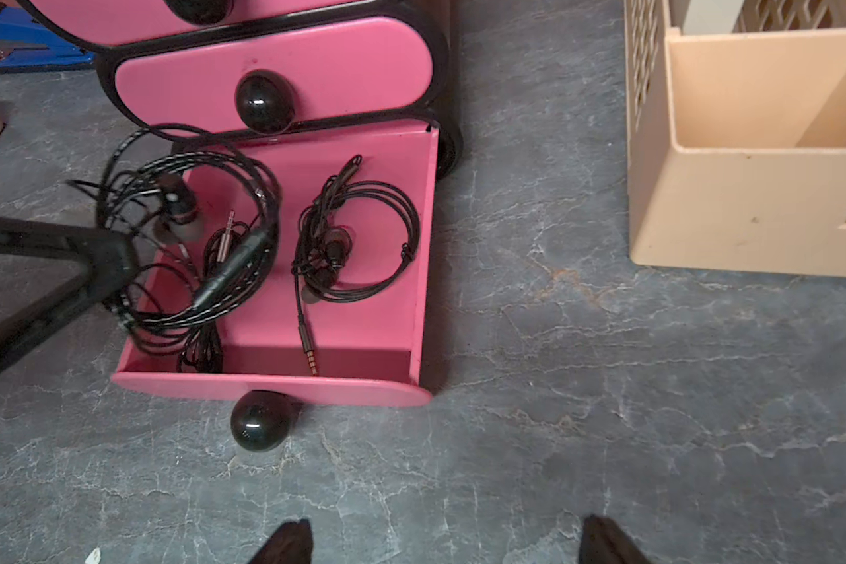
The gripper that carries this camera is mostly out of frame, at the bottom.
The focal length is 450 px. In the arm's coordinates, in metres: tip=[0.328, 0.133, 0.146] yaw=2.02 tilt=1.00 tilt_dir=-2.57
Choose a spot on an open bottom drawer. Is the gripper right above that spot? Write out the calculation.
Open bottom drawer: at (279, 383)
Where the gripper would land: (493, 559)
Offset right in the image: about -0.098 m
Offset up in the image: about 0.069 m
Image right, in the arm's axes = (cos(yaw), sin(yaw)) = (cos(2.02), sin(2.02)) = (-0.434, 0.901)
Image up, in the arm's axes = (-sin(yaw), cos(yaw)) = (-0.901, -0.434)
Move = offset right * image right + offset up * image up = -0.098 * (-0.434, 0.901) + 0.069 * (-0.901, -0.434) = (-0.020, -0.118) m
New position = tip + move = (0.328, 0.133) + (-0.020, -0.118) = (0.308, 0.015) m
Distance to move = sqrt((-0.020)^2 + (-0.118)^2) = 0.120 m
Lined up (within 0.02 m)? 0.120 >= 0.02, so no
